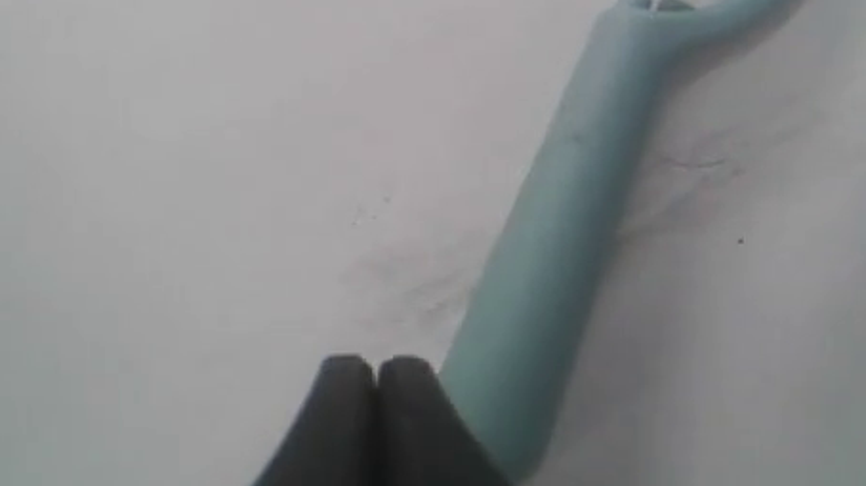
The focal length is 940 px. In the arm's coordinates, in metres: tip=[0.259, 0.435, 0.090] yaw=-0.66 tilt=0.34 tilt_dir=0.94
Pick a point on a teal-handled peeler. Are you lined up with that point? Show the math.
Teal-handled peeler: at (512, 353)
Going straight down, the gripper lands at: (365, 336)
Gap right in the picture ≈ 0.027 m
Gap up in the picture ≈ 0.001 m
Picture right, in the arm's axes = (cos(yaw), sin(yaw)) = (cos(-0.66), sin(-0.66)) = (0.790, -0.613)
Picture up, in the arm's axes = (-sin(yaw), cos(yaw)) = (0.613, 0.790)
Move = gap right × picture right + gap up × picture up = 0.027 × (0.790, -0.613) + 0.001 × (0.613, 0.790) = (0.022, -0.016) m
Target = tip + move = (0.259, 0.435) + (0.022, -0.016) = (0.281, 0.419) m
Distance to move = √(0.022² + (-0.016)²) = 0.027 m
Lined up (within 0.02 m)? 0.027 ≥ 0.02, so no
